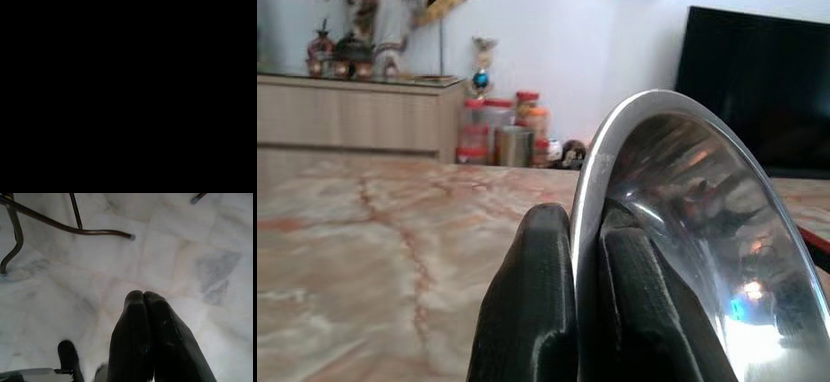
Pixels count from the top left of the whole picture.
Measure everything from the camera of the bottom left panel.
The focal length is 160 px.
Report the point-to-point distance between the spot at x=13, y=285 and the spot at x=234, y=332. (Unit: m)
Somewhere around 0.979 m.
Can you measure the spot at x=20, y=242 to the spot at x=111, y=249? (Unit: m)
Roughly 0.354 m.
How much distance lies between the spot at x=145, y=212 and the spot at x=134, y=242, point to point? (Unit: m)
Just about 0.190 m.
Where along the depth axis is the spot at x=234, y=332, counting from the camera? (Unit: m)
Roughly 0.606 m from the viewpoint.
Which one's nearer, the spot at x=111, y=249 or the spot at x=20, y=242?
The nearer one is the spot at x=20, y=242.
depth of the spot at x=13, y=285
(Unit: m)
That's 0.753 m.
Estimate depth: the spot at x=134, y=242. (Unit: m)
The camera is 0.733 m from the spot at x=134, y=242.
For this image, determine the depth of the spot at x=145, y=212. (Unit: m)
Roughly 0.792 m.
